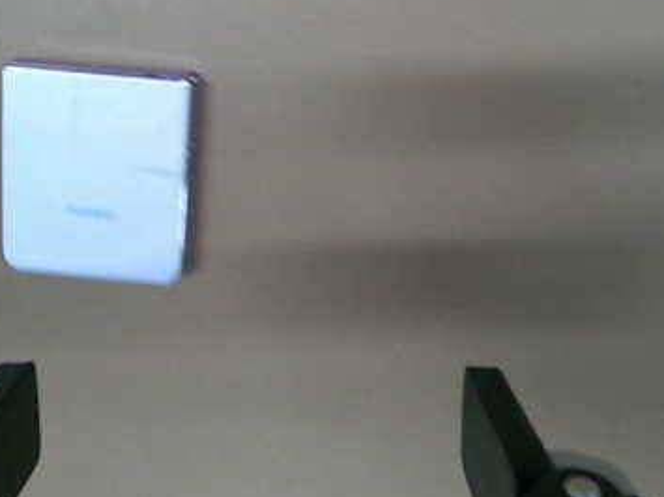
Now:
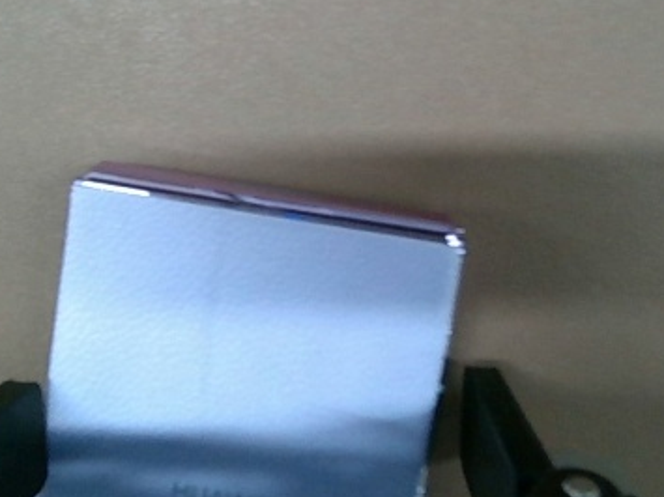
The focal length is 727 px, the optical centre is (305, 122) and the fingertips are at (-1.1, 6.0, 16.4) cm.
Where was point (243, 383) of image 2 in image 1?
[93, 158]
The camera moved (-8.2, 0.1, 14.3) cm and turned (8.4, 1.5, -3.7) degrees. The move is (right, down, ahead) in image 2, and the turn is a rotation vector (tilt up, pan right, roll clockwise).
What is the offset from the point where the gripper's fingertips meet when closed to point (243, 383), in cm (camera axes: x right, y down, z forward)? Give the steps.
In image 1: (93, 158)
Lens distortion: small
With the camera's turn undone = (93, 158) rotated by (-8.4, -1.5, 3.7) degrees = (63, 252)
Disparity in x = 63 - 243 = -180 px
Pixels from centre = 63 - 305 = -242 px
Depth = (focal length × move right - pixels from centre × move ahead) / disparity = (727 × (-8.2) - (-242) × 14.3) / (-180) = (-5961.4 - (-3460.6)) / (-180) = -2500.8 / (-180) = 13.9 cm
Right of the camera = (x - centre x) × depth / focal length = (243 - 305) × 13.9 / 727 = -1.2 cm
Down from the camera = (y - centre y) × depth / focal length = (383 - 122) × 13.9 / 727 = 5.0 cm
From the fingertips = (right, down, depth) - fingertips = (-1.2, 5.0, 13.9) - (-1.1, 6.0, 16.4) = (-0.1, -1.0, -2.5) cm
If I closed now, would that point be between the fingertips? maybe
